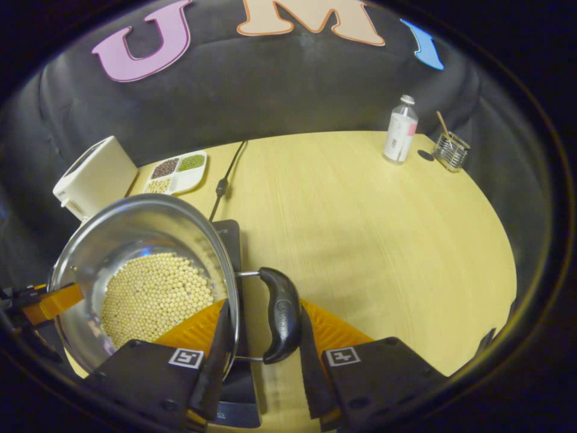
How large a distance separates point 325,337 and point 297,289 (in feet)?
0.513

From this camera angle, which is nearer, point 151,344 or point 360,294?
point 151,344

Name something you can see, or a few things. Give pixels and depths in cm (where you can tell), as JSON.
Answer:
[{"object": "black power cord", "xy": [223, 181]}, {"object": "small bottle", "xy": [400, 137], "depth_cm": 34.0}, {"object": "glass holder", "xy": [449, 150]}]

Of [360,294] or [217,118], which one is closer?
[360,294]

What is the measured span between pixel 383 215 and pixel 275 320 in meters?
0.281

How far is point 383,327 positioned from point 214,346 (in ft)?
0.721

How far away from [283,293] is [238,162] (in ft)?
1.245

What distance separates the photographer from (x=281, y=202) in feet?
1.110

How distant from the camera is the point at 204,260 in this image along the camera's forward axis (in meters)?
0.186

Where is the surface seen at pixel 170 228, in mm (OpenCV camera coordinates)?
(-128, 14, 182)

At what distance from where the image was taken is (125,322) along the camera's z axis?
0.134 metres

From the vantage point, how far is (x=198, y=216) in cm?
15.1

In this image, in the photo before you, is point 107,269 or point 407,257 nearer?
point 107,269

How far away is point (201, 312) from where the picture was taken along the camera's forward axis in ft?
0.351

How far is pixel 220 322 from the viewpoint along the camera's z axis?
0.095 m

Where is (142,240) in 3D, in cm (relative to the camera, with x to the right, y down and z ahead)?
(-18.6, 3.5, 19.5)

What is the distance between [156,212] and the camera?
17.0 cm

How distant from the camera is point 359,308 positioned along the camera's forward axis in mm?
211
